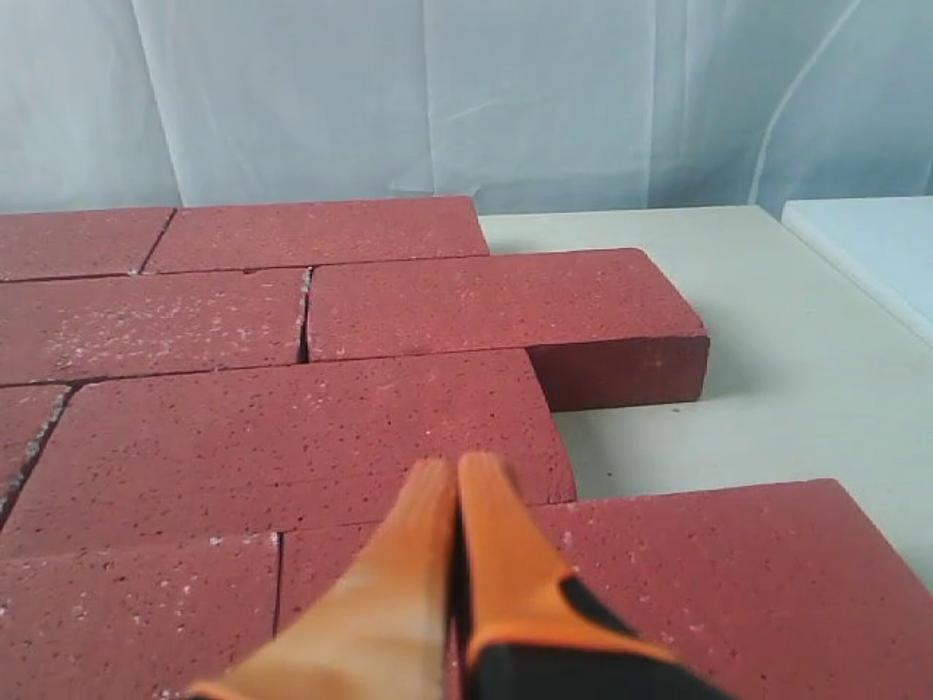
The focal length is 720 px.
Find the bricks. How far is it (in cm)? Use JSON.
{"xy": [279, 439], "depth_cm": 33.9}
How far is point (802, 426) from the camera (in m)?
0.430
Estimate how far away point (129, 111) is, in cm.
66.5
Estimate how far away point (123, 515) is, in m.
0.299
